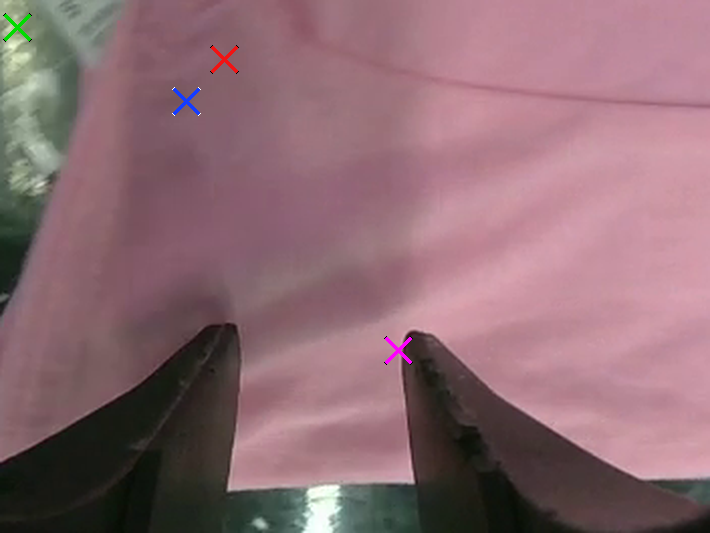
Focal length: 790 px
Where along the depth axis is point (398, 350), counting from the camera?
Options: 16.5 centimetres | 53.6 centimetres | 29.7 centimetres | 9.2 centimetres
16.5 centimetres
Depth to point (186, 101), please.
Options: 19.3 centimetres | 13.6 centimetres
13.6 centimetres
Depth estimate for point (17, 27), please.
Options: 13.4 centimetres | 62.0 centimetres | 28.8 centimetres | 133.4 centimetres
13.4 centimetres
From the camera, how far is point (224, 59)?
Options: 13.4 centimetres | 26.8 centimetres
13.4 centimetres
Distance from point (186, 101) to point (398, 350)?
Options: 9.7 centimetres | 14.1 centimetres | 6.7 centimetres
6.7 centimetres
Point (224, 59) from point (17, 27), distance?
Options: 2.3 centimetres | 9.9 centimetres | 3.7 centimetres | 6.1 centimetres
3.7 centimetres
